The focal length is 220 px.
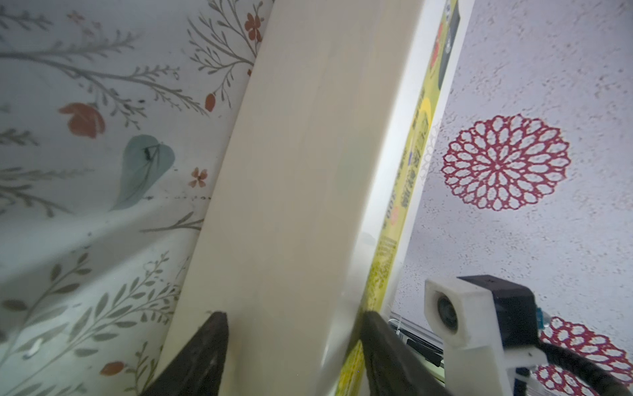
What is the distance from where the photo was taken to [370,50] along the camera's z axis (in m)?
0.068

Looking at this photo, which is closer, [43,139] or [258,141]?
[43,139]

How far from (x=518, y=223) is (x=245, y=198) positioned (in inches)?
21.53

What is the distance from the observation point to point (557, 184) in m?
0.406

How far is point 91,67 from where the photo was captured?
0.242ft

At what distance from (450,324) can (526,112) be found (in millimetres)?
395

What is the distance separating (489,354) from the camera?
140 millimetres

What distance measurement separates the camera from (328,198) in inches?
2.81

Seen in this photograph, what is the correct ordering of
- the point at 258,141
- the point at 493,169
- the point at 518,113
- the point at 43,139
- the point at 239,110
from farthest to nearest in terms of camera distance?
the point at 493,169
the point at 518,113
the point at 239,110
the point at 258,141
the point at 43,139

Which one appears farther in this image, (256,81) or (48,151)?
(256,81)

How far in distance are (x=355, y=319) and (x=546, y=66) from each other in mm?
482

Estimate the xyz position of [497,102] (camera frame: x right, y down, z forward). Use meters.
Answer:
(0.306, -0.152, 0.402)

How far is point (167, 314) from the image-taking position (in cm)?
12.3

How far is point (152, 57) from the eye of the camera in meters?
0.089

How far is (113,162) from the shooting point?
85 millimetres

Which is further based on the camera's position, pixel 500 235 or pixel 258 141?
pixel 500 235

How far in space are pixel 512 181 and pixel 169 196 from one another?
54.1 centimetres

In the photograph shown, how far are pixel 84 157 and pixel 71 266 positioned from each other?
0.041 metres

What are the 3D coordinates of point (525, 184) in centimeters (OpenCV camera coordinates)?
(37.2, -2.3, 42.8)

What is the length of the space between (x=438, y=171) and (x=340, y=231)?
494 millimetres

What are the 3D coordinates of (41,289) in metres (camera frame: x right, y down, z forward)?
(-0.101, 0.031, 0.074)

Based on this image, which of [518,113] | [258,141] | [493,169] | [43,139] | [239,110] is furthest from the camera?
[493,169]

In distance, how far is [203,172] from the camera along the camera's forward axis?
12.3 cm
